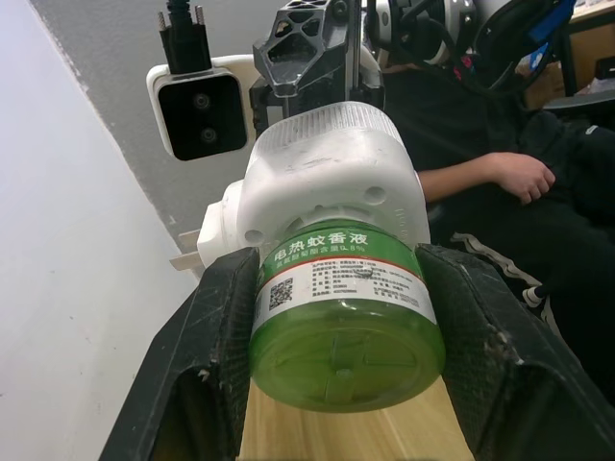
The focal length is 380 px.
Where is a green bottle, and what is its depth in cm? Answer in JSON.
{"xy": [347, 338], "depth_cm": 7.1}
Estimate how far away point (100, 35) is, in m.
0.56
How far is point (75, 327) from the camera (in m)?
0.33
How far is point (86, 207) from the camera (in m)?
0.45
